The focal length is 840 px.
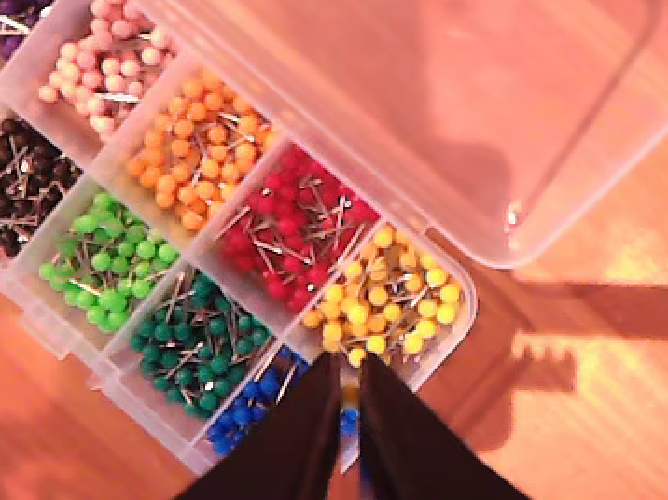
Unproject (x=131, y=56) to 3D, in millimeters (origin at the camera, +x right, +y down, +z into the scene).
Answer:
(-42, -40, 175)

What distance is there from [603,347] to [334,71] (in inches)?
3.14

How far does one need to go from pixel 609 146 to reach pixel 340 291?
0.204ft

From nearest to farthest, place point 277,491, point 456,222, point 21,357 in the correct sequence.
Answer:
point 277,491, point 456,222, point 21,357

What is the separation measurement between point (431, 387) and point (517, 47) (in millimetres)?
73

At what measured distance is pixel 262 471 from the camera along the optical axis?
95 millimetres

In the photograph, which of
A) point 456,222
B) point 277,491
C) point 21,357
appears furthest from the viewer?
point 21,357

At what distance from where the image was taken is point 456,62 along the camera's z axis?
0.564ft

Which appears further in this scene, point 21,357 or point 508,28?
point 21,357

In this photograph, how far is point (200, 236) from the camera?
0.170 metres

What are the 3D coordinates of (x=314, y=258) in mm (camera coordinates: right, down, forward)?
(-4, 2, 174)

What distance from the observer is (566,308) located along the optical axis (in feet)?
0.577

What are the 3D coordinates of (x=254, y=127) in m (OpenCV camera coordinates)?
(-0.016, -0.025, 0.171)

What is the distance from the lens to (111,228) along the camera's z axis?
17.6 cm

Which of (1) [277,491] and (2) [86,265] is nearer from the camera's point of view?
(1) [277,491]

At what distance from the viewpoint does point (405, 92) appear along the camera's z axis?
174 millimetres

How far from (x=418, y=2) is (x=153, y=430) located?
0.338 feet

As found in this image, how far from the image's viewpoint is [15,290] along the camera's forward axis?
0.560ft

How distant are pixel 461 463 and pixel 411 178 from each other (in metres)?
0.087

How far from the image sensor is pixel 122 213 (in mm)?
177

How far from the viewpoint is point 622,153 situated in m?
0.171

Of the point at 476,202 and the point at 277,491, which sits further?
the point at 476,202

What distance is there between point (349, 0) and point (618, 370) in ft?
0.310
